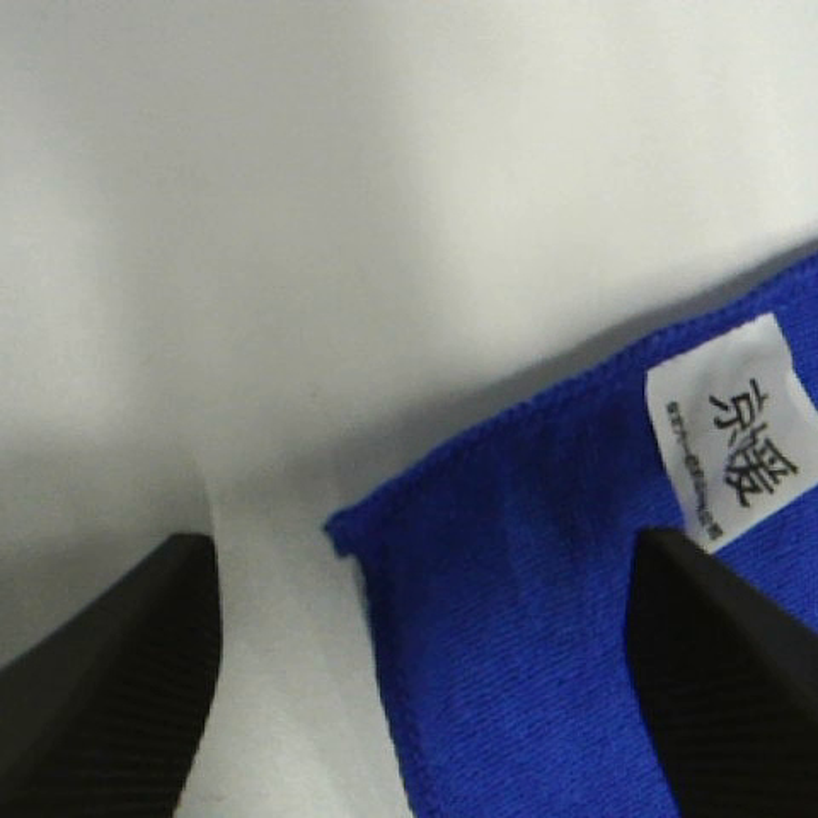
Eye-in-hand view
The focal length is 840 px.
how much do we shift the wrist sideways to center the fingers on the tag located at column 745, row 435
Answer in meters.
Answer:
right 0.052 m
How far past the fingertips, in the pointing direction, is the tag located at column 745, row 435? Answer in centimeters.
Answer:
2.0 cm
